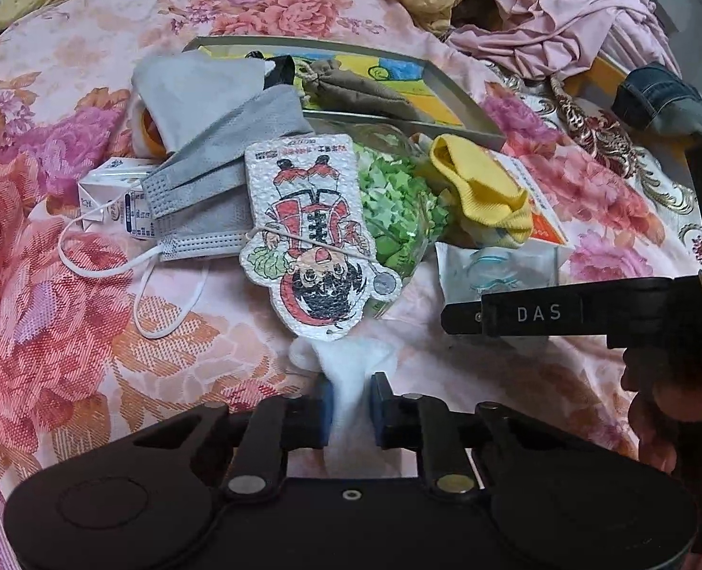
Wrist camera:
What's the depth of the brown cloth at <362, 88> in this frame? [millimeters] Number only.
302
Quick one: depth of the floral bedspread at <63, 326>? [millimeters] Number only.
138
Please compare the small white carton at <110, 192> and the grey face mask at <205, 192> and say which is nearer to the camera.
grey face mask
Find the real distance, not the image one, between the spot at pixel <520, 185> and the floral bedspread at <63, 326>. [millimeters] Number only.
364
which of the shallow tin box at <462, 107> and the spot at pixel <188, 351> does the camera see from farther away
shallow tin box at <462, 107>
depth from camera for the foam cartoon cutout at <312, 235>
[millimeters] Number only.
161
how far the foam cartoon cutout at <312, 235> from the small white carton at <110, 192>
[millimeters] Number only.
138
